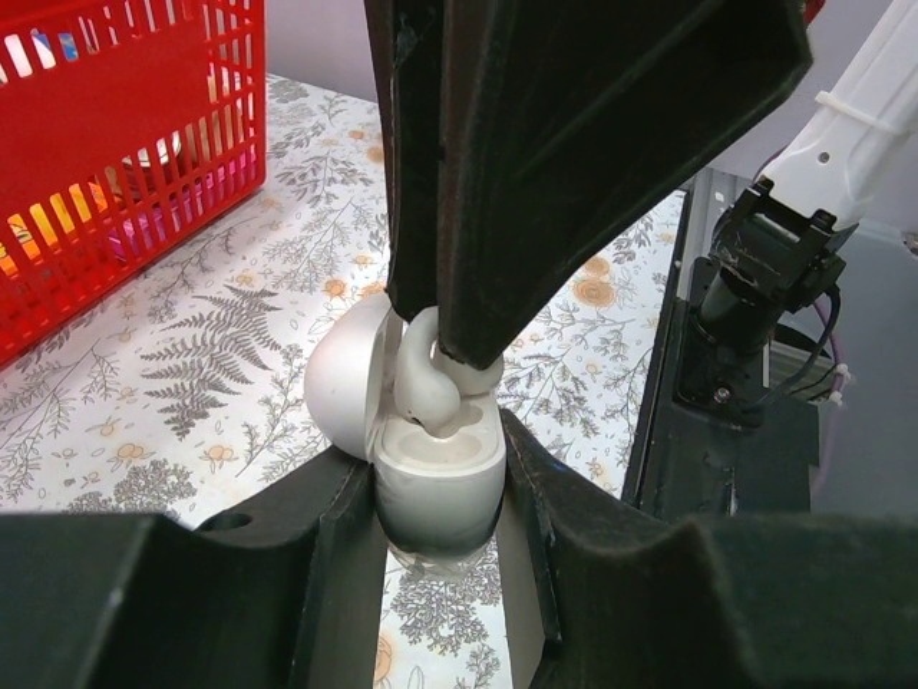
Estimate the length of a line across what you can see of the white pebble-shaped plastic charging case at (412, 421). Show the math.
Actual span ≈ 4.8 cm
Edges: (345, 314), (487, 539)
Span in pixels = sqrt((487 - 345)^2 + (539 - 314)^2) = 266 px
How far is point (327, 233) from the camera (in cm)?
55.5
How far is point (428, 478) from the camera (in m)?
0.091
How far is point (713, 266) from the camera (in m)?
0.565
